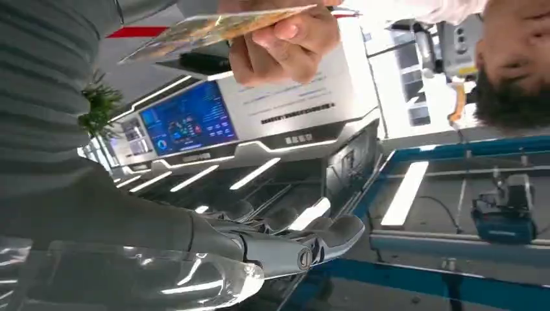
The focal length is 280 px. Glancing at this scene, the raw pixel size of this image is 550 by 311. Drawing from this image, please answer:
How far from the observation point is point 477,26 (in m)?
1.42

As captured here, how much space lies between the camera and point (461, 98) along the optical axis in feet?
5.25

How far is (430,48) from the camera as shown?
69.04 inches
